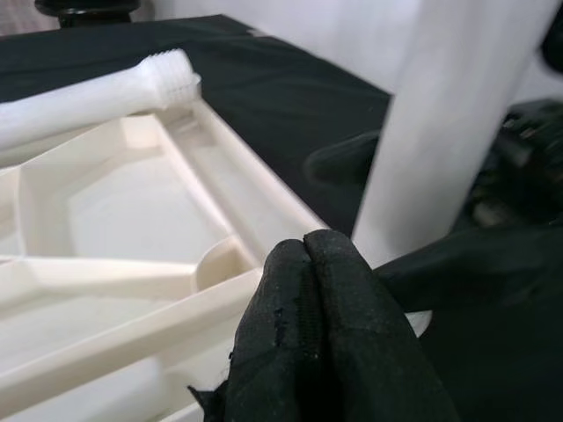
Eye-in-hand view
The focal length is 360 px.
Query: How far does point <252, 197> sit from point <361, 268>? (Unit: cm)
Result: 19.0 centimetres.
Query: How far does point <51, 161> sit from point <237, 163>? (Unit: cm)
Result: 13.4 centimetres.
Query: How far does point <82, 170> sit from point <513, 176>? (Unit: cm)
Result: 27.0 centimetres.
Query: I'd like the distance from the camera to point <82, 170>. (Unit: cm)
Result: 26.5 centimetres.
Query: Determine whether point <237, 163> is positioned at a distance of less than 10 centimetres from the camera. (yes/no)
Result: No.
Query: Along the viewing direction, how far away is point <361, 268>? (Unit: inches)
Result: 2.9 inches.
